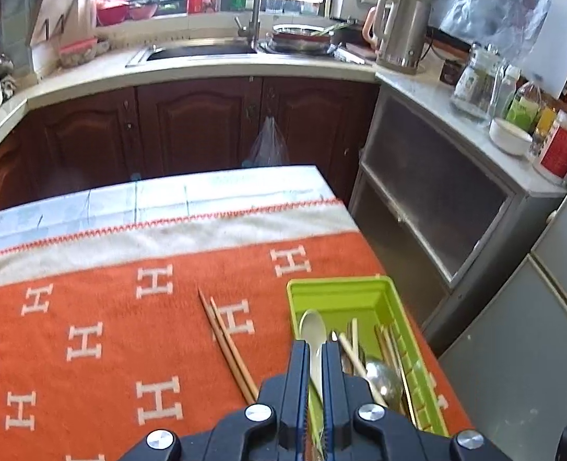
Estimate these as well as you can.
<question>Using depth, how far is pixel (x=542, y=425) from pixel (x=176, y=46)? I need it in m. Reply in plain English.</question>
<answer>Looks like 1.622 metres.</answer>
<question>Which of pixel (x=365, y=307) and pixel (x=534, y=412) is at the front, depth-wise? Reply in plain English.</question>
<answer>I'd say pixel (x=365, y=307).</answer>
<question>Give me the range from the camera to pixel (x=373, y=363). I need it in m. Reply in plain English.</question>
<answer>I'd say 0.297 metres.</answer>
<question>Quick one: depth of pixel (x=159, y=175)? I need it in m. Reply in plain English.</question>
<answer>Pixel (x=159, y=175) sits about 0.968 metres away.</answer>
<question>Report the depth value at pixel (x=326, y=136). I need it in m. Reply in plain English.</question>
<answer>Around 1.058 metres.</answer>
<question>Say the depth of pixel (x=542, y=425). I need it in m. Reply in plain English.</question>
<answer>The depth is 0.416 metres.</answer>
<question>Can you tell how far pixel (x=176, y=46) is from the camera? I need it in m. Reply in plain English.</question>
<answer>About 1.062 metres from the camera.</answer>
